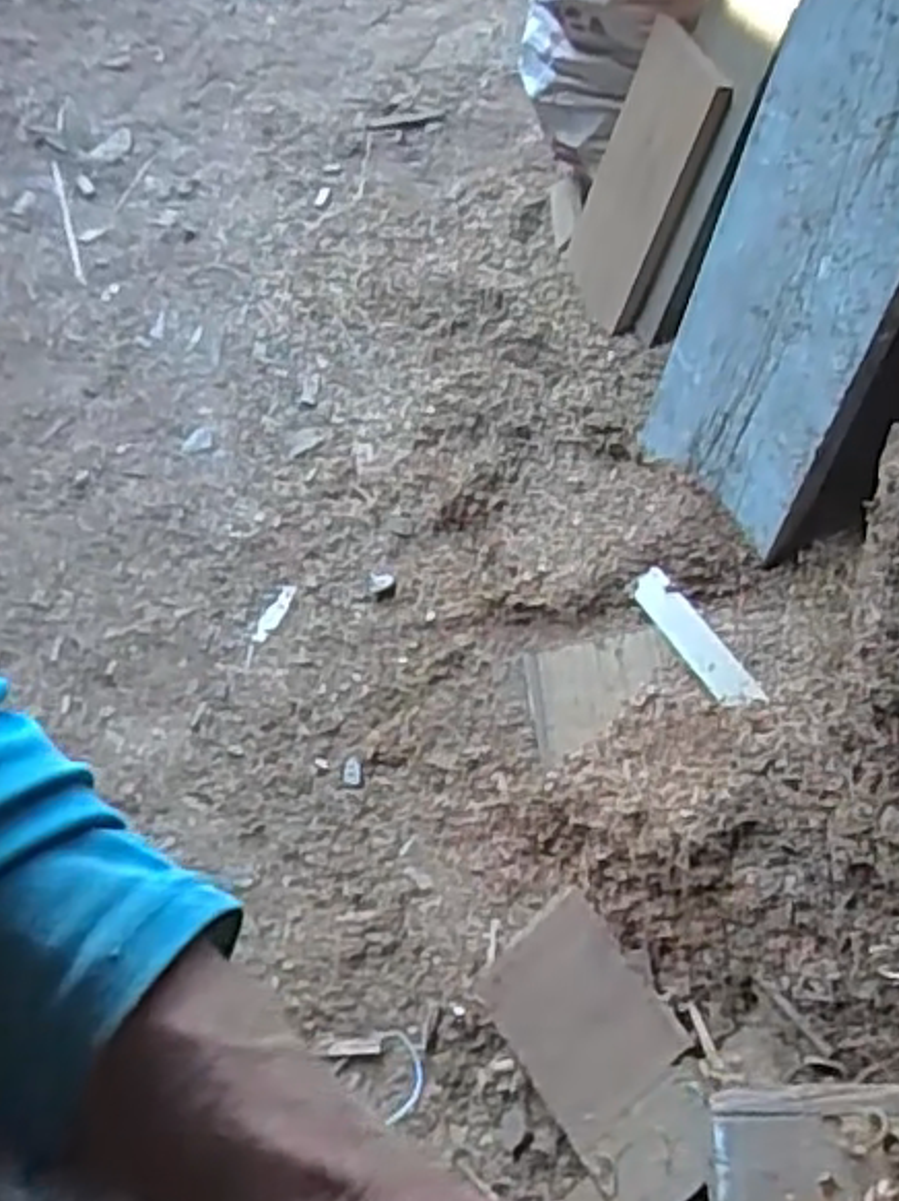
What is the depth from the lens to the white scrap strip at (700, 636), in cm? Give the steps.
Edge pixels: (640, 576), (749, 704)
Actual size across the view ≈ 18.9 cm
Size in pixels = √((749 − 640)² + (704 − 576)²) = 168 px
Focal length ≈ 1160 px
Depth = focal length × actual size / size in pixels = 1160 × 18.9 / 168 = 130.5 cm
